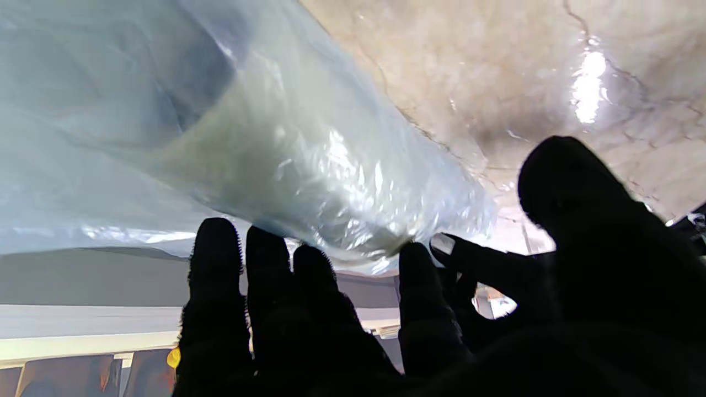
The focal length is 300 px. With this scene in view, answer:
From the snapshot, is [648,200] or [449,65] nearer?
[449,65]

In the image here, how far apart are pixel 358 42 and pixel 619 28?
0.422 ft

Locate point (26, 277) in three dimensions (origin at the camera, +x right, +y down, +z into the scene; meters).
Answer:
(-0.337, 0.082, 0.306)

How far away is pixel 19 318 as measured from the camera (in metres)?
0.290

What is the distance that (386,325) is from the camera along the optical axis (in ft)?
2.792

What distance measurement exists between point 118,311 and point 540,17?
48.3 centimetres

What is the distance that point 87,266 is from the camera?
1.156 ft

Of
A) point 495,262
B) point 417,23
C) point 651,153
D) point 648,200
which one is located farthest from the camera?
point 648,200

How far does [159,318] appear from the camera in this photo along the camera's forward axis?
39.4 centimetres

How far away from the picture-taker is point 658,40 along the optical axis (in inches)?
6.04

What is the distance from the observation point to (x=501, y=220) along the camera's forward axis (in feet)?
1.377

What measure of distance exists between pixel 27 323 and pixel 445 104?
43.8 centimetres

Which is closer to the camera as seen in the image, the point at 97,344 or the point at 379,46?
the point at 379,46

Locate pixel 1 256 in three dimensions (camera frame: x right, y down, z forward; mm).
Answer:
(-352, 58, 296)

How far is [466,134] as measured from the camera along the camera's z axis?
221 millimetres

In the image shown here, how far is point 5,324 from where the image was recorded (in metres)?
0.281

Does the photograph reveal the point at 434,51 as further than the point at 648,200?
No

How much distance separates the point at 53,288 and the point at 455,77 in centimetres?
44.1

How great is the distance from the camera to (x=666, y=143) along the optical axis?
25.7 centimetres

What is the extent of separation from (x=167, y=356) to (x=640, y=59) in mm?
534

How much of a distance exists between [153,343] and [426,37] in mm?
452

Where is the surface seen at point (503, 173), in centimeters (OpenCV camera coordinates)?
(14.5, -2.4, 28.5)

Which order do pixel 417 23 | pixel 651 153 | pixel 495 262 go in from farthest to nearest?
1. pixel 651 153
2. pixel 495 262
3. pixel 417 23
